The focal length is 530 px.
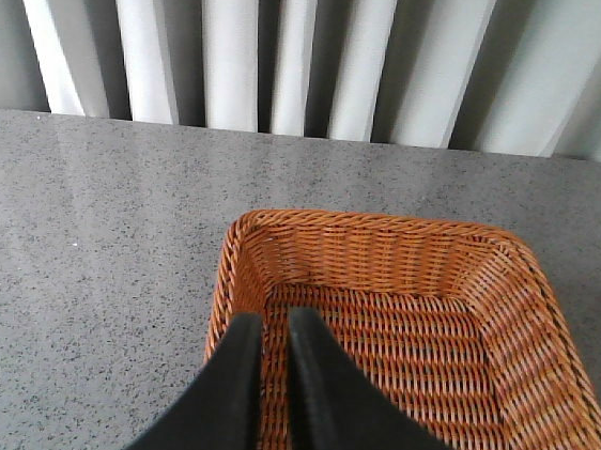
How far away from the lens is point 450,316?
433mm

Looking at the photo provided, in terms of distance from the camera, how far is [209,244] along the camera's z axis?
0.485 m

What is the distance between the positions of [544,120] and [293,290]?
361 mm

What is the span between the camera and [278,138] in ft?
2.009

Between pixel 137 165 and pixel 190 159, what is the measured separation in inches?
2.21

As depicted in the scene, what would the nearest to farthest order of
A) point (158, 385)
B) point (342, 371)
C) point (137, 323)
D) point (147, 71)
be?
point (342, 371) < point (158, 385) < point (137, 323) < point (147, 71)

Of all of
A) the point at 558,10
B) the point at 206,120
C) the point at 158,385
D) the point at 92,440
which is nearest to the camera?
the point at 92,440

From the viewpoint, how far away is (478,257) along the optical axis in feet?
1.429

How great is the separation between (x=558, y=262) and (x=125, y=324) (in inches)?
15.64

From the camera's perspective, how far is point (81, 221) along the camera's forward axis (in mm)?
490

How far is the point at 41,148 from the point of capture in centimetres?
55.9

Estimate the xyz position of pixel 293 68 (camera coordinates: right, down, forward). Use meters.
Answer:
(-0.008, -0.169, 0.567)

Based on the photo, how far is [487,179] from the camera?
0.593m

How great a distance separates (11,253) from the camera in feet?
1.498

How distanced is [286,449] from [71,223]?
11.32 inches

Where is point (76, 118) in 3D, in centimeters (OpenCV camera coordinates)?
(-25.8, -12.3, 60.2)

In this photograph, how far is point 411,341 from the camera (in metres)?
0.412

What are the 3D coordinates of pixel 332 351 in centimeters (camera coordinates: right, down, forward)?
(0.5, 2.2, 9.3)

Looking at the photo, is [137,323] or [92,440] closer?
[92,440]

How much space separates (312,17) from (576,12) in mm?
249

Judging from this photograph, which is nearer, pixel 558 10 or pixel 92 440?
pixel 92 440

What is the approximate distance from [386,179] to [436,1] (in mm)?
182
